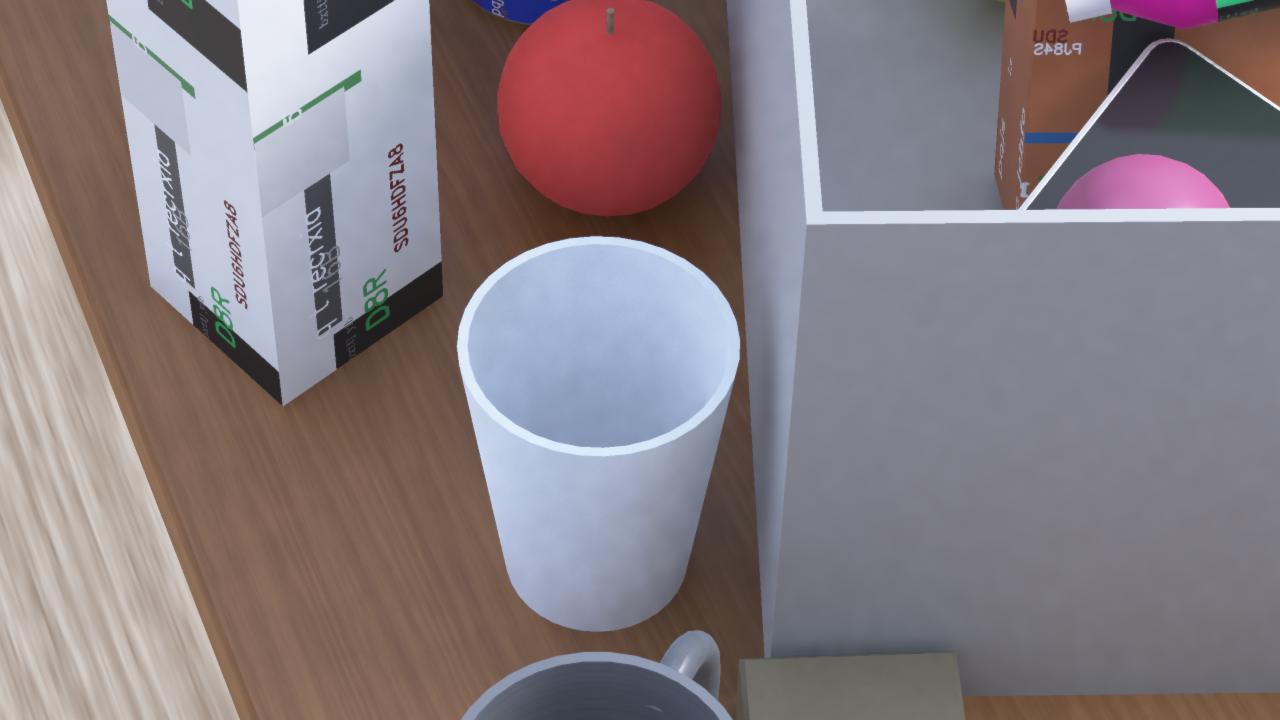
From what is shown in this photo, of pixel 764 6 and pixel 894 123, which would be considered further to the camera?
pixel 894 123

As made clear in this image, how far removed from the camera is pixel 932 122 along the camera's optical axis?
115.6 cm

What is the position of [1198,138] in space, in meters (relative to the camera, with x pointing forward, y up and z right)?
(1.031, 0.069, 0.174)

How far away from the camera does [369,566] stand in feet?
3.40

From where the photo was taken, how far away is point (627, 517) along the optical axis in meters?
0.96

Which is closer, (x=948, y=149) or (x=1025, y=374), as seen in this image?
(x=1025, y=374)

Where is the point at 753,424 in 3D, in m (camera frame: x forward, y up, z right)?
(1.062, -0.021, 0.036)

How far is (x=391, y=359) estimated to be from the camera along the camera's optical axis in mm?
1089

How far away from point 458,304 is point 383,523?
0.09 meters

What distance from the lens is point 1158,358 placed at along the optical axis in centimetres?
88.3

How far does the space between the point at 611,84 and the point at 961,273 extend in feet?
0.83

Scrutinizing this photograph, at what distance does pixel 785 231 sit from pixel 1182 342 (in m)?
0.11

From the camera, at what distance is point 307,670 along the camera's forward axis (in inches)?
39.85

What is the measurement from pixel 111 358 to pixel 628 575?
0.21 meters

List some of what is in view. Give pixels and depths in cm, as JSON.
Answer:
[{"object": "cup", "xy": [597, 383], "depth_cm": 102.2}]

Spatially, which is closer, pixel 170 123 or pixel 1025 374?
pixel 1025 374

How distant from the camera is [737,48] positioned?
3.710 ft

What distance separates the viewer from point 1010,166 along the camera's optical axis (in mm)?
1099
